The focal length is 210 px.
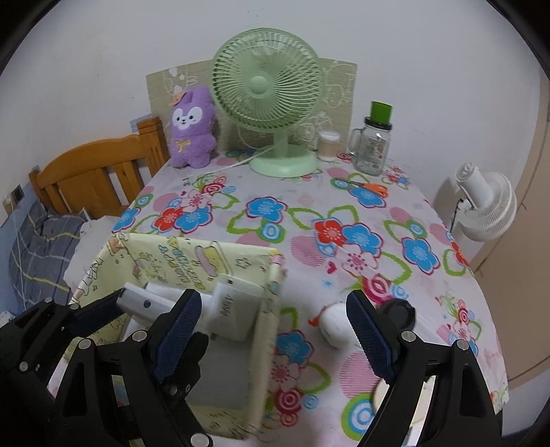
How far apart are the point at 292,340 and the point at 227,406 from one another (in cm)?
10.3

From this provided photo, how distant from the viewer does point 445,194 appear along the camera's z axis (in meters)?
0.653

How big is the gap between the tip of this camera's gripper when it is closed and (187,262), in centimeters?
11.7

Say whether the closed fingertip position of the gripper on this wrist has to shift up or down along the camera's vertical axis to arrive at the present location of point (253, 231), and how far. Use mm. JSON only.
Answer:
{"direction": "up", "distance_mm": 43}

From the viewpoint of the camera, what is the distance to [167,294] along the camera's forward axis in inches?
9.22

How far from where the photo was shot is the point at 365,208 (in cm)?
38.3

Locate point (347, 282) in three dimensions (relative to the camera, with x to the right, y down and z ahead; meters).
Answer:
(0.099, 0.062, 0.268)

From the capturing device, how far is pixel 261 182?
45.0 cm

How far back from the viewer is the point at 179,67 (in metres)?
0.404

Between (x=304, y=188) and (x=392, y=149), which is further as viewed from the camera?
(x=392, y=149)

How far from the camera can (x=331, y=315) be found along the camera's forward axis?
215mm

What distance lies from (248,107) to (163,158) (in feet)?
1.214

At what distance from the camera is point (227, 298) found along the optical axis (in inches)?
7.26

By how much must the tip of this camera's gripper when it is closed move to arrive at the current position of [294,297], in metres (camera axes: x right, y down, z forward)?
(0.025, 0.040, 0.125)

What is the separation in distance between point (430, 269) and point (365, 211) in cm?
16.5

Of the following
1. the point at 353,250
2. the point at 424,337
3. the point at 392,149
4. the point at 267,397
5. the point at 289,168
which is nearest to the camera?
the point at 267,397

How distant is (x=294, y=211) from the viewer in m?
0.377

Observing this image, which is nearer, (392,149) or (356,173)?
(356,173)

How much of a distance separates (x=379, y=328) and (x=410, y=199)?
0.450 m

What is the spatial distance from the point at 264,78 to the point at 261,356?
0.375 m

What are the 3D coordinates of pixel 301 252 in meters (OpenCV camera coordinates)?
(0.041, 0.024, 0.305)

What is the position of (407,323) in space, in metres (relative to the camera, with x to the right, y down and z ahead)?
(0.160, 0.104, 0.199)

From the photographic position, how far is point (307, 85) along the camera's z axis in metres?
0.291

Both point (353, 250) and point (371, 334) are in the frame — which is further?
point (353, 250)

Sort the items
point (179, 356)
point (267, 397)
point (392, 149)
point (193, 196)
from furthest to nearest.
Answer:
1. point (392, 149)
2. point (193, 196)
3. point (267, 397)
4. point (179, 356)

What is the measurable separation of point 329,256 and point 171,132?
0.497m

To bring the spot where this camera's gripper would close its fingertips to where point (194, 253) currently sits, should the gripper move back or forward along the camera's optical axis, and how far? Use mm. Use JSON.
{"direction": "forward", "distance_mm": 65}
